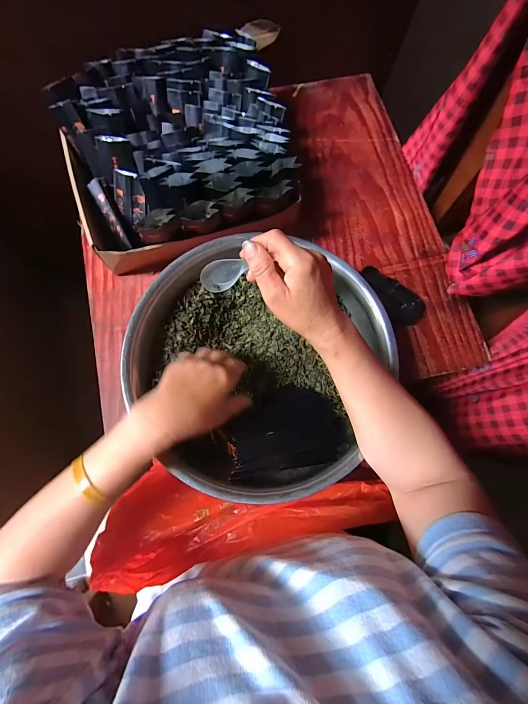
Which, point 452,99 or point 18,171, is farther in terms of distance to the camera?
point 18,171

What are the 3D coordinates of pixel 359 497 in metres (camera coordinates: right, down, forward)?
(0.129, 0.198, 0.425)

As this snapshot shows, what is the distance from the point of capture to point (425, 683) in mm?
187

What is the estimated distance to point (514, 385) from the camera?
41.5 cm

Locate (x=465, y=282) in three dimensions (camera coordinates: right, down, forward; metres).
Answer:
(0.276, -0.095, 0.428)

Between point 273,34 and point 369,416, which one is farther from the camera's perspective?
point 273,34

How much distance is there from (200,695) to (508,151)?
59.6 centimetres

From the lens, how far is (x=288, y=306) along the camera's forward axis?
303 mm

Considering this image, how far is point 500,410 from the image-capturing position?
0.42 meters

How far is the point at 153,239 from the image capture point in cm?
43.7

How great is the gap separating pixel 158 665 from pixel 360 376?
11.15 inches

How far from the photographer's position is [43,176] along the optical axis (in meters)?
0.56

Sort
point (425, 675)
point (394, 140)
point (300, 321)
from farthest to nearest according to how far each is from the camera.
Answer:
point (394, 140) > point (300, 321) > point (425, 675)

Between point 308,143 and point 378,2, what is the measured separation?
249mm

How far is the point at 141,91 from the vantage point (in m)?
0.48

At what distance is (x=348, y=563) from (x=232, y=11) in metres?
0.88

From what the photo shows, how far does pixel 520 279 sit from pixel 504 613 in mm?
338

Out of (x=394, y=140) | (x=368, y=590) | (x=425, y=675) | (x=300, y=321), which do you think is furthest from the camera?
(x=394, y=140)

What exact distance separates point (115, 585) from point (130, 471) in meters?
0.19

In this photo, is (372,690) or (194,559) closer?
(372,690)

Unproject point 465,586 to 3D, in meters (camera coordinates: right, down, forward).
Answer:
(0.148, 0.172, 0.230)

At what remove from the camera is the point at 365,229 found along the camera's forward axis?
550 millimetres

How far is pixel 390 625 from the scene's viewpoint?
0.22 m
